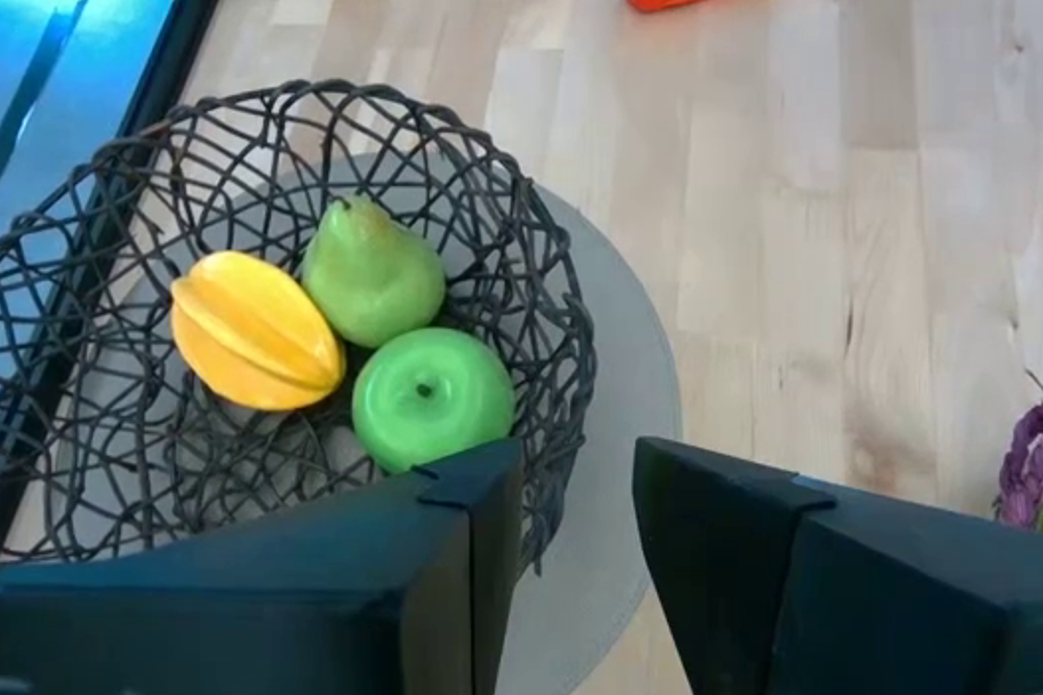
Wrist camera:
How wide is the yellow fruit from the gripper's point of view?
(A) 574 millimeters (B) 96 millimeters (C) 174 millimeters (D) 316 millimeters
(B)
For the log: distance between the green apple @ (432, 395) and the green pear @ (373, 270)?
(A) 149 millimeters (B) 37 millimeters (C) 74 millimeters (D) 18 millimeters
(C)
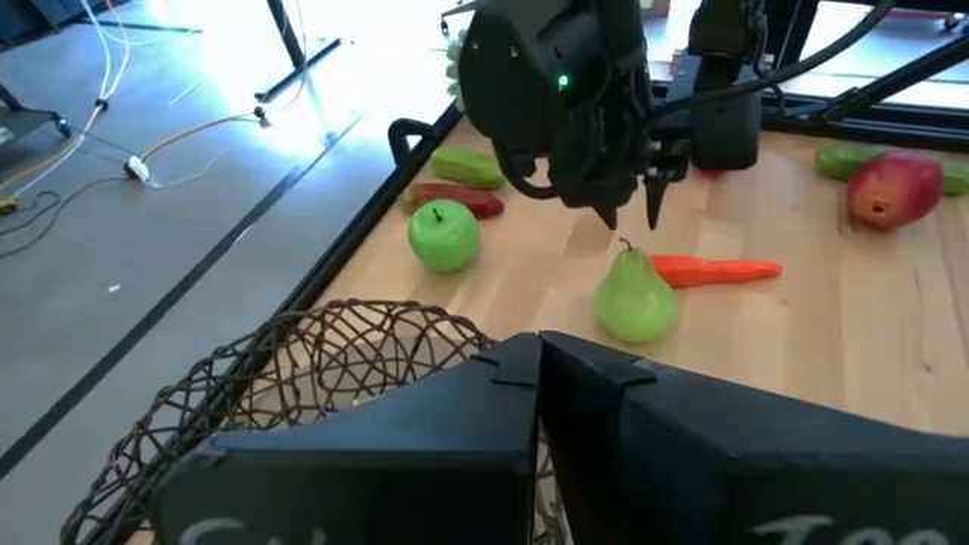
How wide is the green pear from the gripper's point of view?
(A) 406 millimeters (B) 81 millimeters (C) 139 millimeters (D) 237 millimeters
(B)
For the log: distance between the basket @ (303, 377) and the green pear @ (633, 297)?
(A) 164 millimeters (B) 326 millimeters
(B)
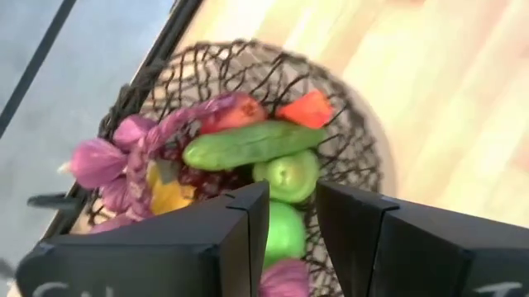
How wide is the cucumber from the gripper's point of view?
(A) 77 millimeters (B) 40 millimeters
(B)
For the log: distance between the red pepper @ (306, 109) and the cucumber @ (247, 144)?
(A) 124 millimeters (B) 66 millimeters
(B)
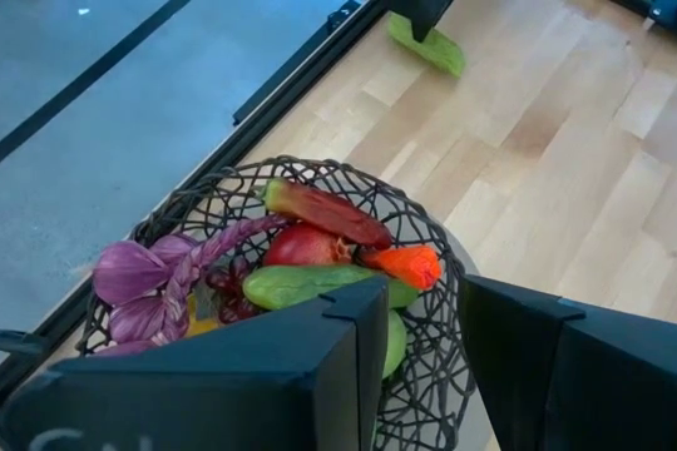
How wide is the red pepper from the gripper's point of view?
(A) 18 millimeters (B) 119 millimeters (C) 64 millimeters (D) 34 millimeters
(D)
For the log: distance between the red pepper @ (325, 209) and the orange carrot @ (406, 266)?
(A) 56 millimeters (B) 33 millimeters (C) 94 millimeters
(C)
